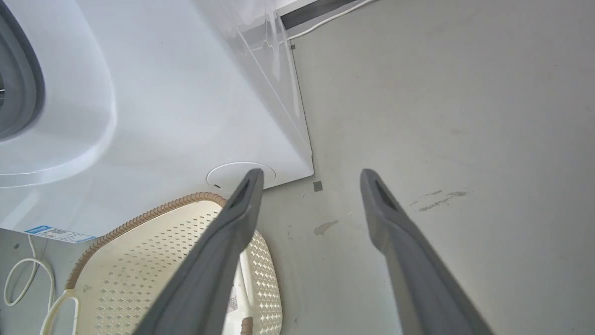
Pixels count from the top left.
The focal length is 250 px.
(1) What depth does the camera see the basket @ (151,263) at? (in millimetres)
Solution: 451 millimetres.
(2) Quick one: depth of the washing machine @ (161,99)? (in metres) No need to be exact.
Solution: It's roughly 0.25 metres from the lens.
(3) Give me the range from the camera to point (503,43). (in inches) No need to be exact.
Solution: Depth: 18 inches.
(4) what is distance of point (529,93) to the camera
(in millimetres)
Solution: The camera is 401 millimetres from point (529,93).
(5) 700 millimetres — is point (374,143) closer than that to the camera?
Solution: yes
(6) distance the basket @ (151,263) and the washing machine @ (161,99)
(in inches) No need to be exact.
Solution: Somewhere around 13 inches.
